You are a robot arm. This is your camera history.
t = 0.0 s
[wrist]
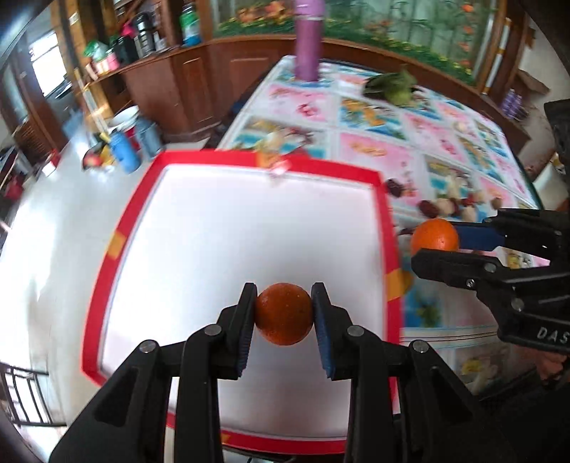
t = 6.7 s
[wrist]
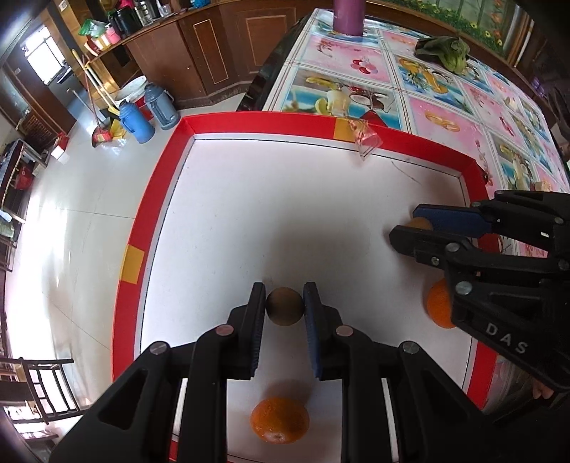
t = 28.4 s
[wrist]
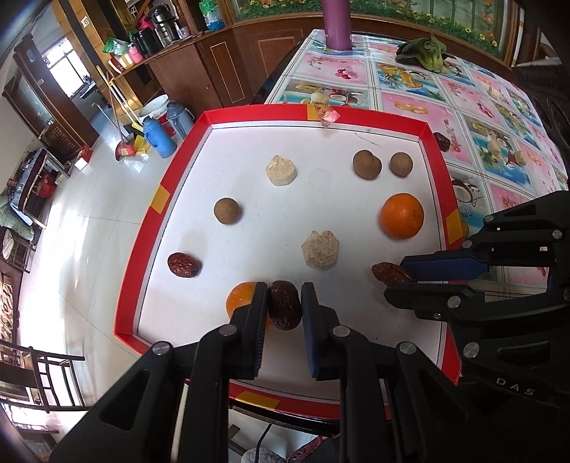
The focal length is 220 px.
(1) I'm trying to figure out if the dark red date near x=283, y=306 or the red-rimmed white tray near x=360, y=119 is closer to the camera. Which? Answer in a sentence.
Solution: That's the dark red date.
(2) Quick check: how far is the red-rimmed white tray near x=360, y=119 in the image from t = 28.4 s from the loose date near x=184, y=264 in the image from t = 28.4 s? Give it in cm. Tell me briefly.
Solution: About 22.4 cm.
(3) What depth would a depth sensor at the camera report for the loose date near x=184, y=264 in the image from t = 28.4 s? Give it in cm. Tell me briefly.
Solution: 16.1 cm.
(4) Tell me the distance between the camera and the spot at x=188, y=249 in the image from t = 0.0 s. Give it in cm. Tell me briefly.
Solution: Approximately 19.3 cm.
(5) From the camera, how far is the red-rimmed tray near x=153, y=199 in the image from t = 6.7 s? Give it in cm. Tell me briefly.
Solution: About 14.0 cm from the camera.
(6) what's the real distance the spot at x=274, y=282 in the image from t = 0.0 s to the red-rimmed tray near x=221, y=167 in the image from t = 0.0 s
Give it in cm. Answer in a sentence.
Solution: I get 14.8 cm.
